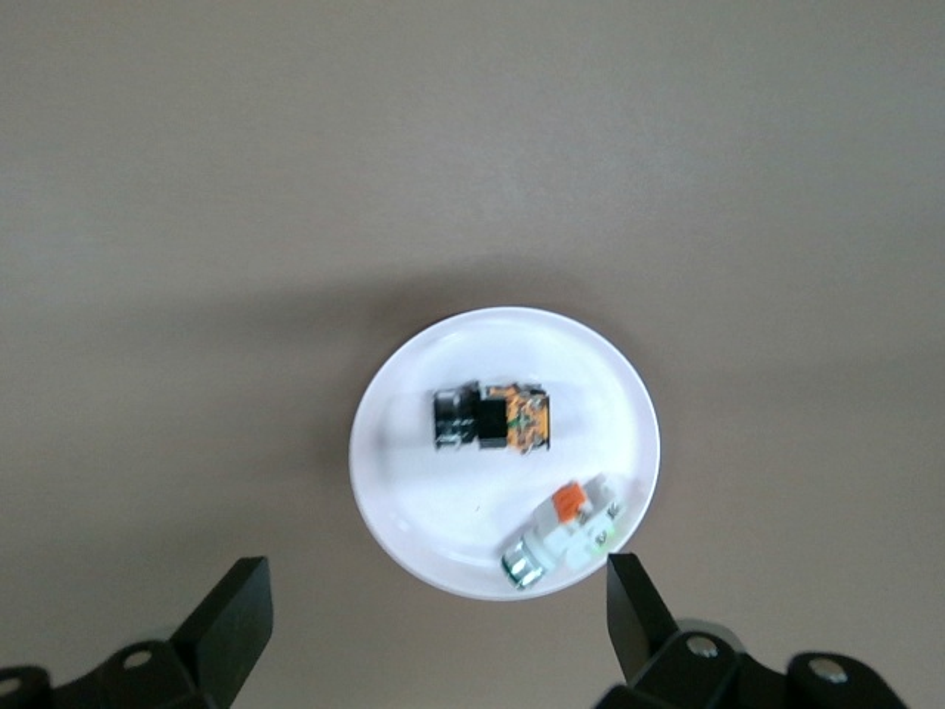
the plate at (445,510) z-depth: 0.362 m
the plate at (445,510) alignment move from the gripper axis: 0.007 m left, then 0.060 m down
